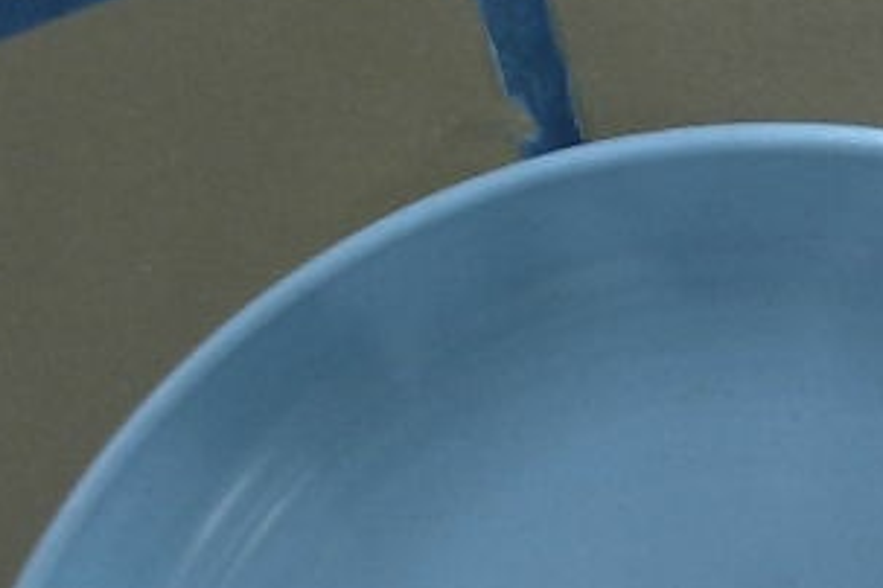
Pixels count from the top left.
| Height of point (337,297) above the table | 2 centimetres. |
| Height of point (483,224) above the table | 2 centimetres. |
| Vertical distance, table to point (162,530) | 2 centimetres. |
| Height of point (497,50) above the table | 0 centimetres. |
